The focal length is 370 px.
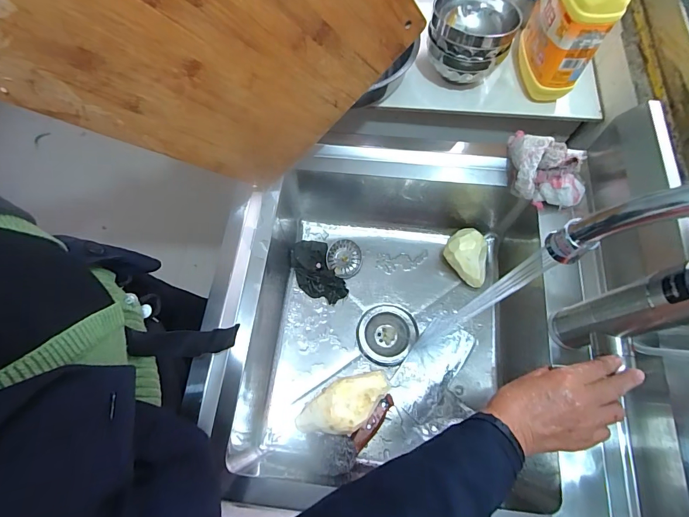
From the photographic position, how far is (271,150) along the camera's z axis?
1.736ft

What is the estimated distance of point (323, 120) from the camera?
1.709 ft

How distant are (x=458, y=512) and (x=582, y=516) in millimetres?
279

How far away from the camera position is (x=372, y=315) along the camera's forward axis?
70.6cm

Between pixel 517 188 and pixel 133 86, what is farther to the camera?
pixel 517 188

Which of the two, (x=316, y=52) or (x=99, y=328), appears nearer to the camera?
(x=99, y=328)

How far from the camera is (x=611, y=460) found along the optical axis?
0.459 metres

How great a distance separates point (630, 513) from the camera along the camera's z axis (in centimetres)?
43.0

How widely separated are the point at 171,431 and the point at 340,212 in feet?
1.622

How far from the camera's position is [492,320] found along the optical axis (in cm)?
68.7

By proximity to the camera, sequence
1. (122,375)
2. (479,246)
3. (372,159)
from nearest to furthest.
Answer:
1. (122,375)
2. (372,159)
3. (479,246)

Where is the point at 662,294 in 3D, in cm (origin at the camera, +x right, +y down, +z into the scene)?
(29.2, 3.3, 33.6)

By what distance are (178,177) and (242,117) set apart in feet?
5.627

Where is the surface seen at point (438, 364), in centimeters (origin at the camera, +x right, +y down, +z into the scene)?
(17.0, 19.0, 66.2)

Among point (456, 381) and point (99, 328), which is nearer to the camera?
point (99, 328)

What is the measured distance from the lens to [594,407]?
353mm

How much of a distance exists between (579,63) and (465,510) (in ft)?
2.025

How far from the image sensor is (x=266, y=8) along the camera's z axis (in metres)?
0.367

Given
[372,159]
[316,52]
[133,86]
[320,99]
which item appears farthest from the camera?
[372,159]

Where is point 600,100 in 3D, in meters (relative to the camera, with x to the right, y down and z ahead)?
(0.450, -0.277, 0.644)

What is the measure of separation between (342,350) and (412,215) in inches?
11.43

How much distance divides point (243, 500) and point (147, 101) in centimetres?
46.6

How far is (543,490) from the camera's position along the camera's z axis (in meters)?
0.455
